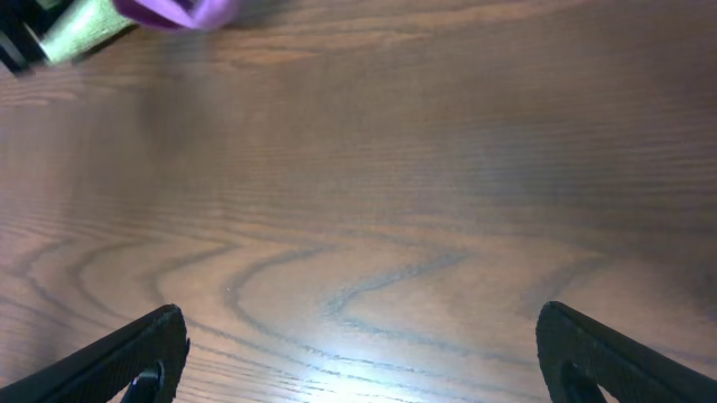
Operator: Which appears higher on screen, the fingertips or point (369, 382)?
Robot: the fingertips
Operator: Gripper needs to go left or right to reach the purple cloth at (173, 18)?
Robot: left
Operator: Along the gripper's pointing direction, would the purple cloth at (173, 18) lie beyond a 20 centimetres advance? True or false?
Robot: true
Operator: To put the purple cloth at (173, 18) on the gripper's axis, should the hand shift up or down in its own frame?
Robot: up
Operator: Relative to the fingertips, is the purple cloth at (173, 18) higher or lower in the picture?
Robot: higher
